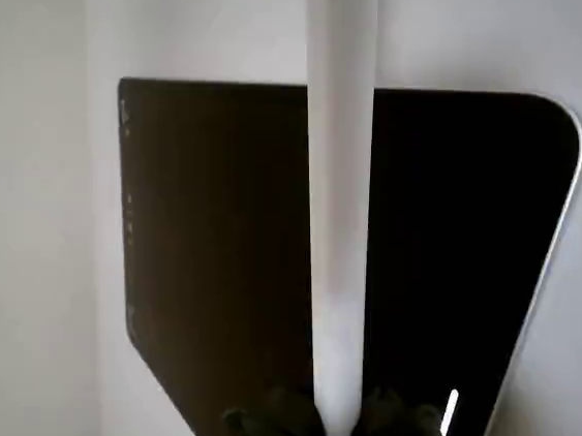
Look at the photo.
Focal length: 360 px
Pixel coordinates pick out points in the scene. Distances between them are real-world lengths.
Let me check the distance from the point at (448, 42) to the point at (284, 254). ~7.8 centimetres
how far apart the point at (5, 113) and the point at (506, 78) ~41.2 centimetres
How far is the point at (13, 235) from me, looking through this camera? ~35.5 centimetres
Can you measure the point at (556, 390) to the point at (13, 235)? ~44.0 centimetres
What's the depth to the point at (5, 113)? ~33.6 centimetres
